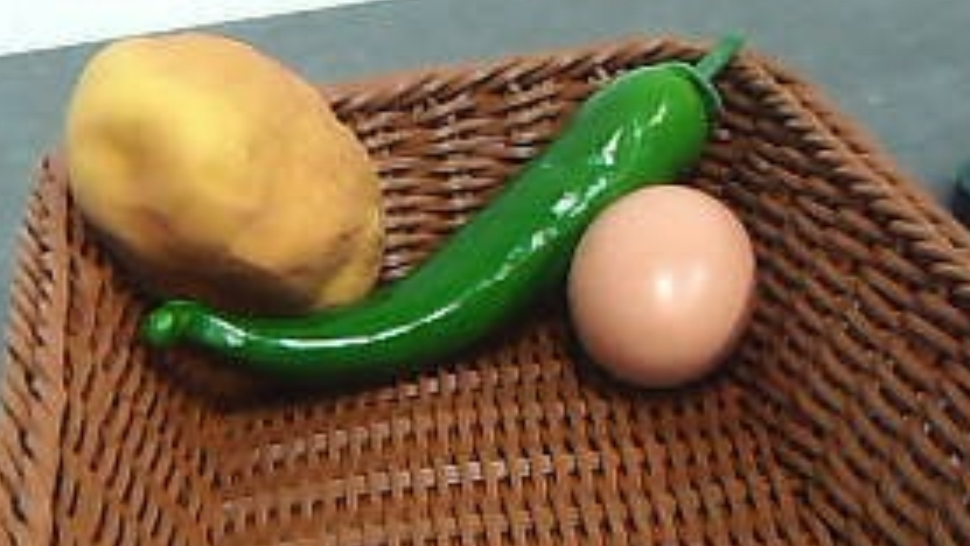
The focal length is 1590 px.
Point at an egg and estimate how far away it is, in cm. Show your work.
Location: (663, 260)
Endpoints: (569, 287), (751, 287)
Size in pixels = 751 - 569 = 182 px
Actual size ~ 4.1 cm
Depth = focal length * actual size / size in pixels = 1590 * 4.1 / 182 = 35.8 cm
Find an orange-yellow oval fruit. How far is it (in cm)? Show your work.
Location: (218, 173)
Endpoints: (68, 171), (372, 171)
Size in pixels = 372 - 68 = 304 px
Actual size ~ 7.4 cm
Depth = focal length * actual size / size in pixels = 1590 * 7.4 / 304 = 38.7 cm
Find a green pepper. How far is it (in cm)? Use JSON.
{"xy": [639, 134], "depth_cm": 39.5}
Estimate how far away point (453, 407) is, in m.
0.39
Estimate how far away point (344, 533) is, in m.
0.35
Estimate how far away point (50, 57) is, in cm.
69.3
